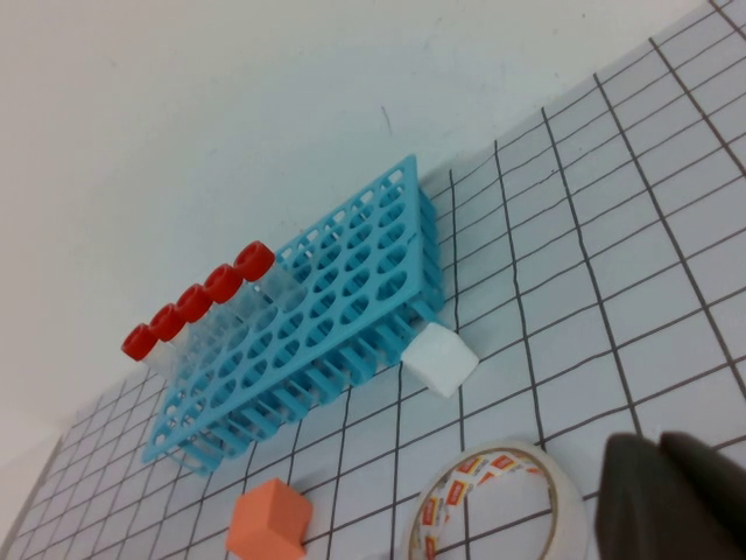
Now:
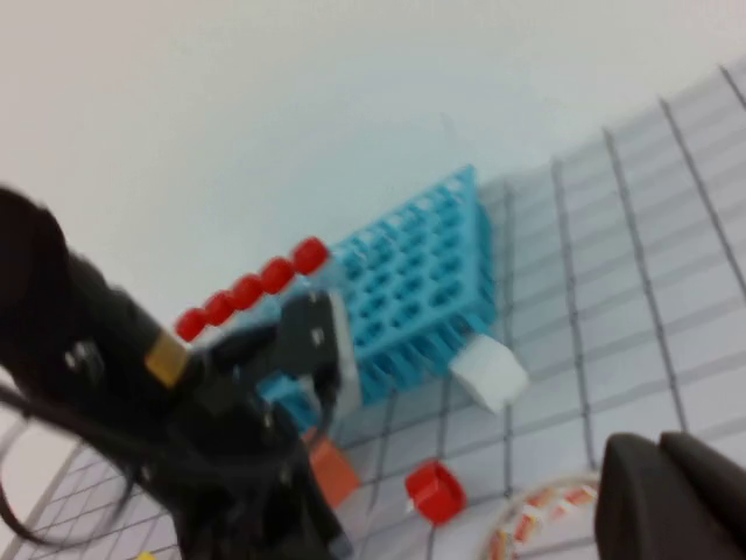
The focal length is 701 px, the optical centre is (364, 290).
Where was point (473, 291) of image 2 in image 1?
[420, 280]
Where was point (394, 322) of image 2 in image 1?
[344, 319]
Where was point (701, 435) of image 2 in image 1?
[644, 400]
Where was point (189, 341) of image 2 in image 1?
[141, 359]
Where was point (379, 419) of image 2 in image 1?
[338, 416]
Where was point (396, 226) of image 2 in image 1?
[343, 223]
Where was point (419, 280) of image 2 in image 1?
[367, 275]
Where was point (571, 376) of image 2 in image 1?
[519, 350]
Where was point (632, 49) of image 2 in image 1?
[560, 27]
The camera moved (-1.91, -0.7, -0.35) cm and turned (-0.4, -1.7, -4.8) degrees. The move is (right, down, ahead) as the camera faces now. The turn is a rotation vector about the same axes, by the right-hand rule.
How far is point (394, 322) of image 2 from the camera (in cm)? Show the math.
In image 1: (344, 319)
Lens distortion: small
Corrected for the turn = (344, 319) rotated by (0.4, 1.7, 4.8) degrees = (363, 313)
Disparity in x = 363 - 394 = -31 px
Pixels from centre = 363 - 364 = -1 px
Depth = (focal length * move right - pixels from centre * move ahead) / disparity = (701 * (-1.91) - (-1) * (-0.35)) / (-31) = (-1338.91 - 0.35) / (-31) = -1339.26 / (-31) = 43.2 cm
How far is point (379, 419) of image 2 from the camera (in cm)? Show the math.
In image 1: (338, 416)
Lens distortion: small
Corrected for the turn = (338, 416) rotated by (0.4, 1.7, 4.8) degrees = (349, 409)
Disparity in x = 349 - 379 = -30 px
Pixels from centre = 349 - 364 = -15 px
Depth = (focal length * move right - pixels from centre * move ahead) / disparity = (701 * (-1.91) - (-15) * (-0.35)) / (-30) = (-1338.91 - 5.25) / (-30) = -1344.16 / (-30) = 44.8 cm
